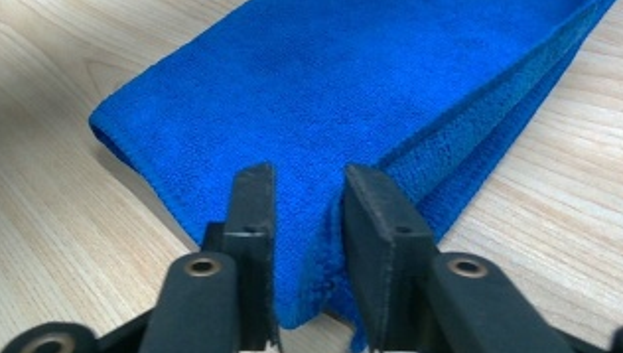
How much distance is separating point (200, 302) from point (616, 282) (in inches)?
5.10

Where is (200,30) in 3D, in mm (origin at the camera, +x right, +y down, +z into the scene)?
(-58, -76, 218)

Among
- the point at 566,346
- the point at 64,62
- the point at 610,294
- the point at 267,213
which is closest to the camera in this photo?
the point at 566,346

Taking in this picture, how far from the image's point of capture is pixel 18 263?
0.499 feet

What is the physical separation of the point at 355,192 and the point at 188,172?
87mm

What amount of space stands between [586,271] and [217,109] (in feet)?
0.457

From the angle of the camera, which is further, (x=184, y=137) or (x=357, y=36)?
(x=357, y=36)

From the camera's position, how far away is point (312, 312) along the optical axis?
11.5cm

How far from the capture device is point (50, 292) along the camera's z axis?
145mm

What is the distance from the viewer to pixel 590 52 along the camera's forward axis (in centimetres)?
18.6

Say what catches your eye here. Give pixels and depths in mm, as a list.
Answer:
- cloth (405,32): 194 mm

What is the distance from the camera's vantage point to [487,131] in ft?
0.505

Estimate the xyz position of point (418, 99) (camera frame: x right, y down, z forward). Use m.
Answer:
(0.042, -0.030, 0.172)

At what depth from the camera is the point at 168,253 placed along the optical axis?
0.149 m

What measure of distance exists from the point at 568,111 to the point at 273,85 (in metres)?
0.115

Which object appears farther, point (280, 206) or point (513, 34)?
point (513, 34)

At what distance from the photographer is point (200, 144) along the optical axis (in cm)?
16.5

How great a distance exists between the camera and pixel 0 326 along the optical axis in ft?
0.456
